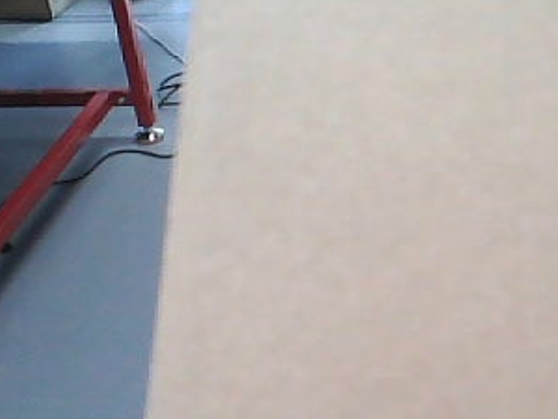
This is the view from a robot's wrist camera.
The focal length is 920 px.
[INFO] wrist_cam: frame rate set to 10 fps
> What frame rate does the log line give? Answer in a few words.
10 fps
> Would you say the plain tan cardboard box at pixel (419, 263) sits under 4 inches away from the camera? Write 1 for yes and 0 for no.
1
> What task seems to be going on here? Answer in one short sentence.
No clear task can be made out, as a plain tan surface blocks most of the view.
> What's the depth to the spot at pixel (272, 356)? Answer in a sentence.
Seen from the camera, the spot at pixel (272, 356) lies at a depth of 3.1 inches.
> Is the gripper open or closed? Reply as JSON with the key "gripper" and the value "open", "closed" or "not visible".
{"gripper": "not visible"}
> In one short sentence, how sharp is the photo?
The photo is rather soft and grainy, with little fine detail.
